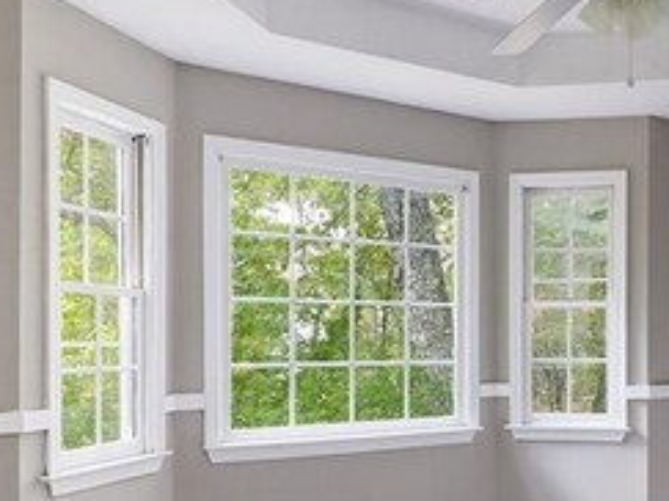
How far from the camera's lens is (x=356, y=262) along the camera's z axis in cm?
439

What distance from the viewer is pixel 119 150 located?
153 inches

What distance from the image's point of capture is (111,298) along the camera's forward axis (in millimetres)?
3776

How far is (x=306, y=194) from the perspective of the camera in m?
4.33

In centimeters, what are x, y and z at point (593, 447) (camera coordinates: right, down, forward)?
(130, 100, 437)

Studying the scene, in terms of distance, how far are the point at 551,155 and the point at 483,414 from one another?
1.38m

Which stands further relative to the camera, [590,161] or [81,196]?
[590,161]

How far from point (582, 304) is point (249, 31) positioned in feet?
6.99

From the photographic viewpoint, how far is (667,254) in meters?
4.42

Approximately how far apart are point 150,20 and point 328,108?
1012mm

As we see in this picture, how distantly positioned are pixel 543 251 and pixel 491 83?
3.39 feet

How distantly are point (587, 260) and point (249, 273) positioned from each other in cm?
171

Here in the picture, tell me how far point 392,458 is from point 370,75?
69.6 inches

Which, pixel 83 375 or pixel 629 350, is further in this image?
pixel 629 350

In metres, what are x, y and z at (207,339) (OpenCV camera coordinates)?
(-0.51, 0.39, 4.01)

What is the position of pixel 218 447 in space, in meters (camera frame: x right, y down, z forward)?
(-0.47, 0.84, 3.97)

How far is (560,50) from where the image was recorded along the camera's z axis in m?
4.02

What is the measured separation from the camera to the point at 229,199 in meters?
4.14

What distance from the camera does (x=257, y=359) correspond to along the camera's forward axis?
4.16m

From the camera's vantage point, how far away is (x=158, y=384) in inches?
151
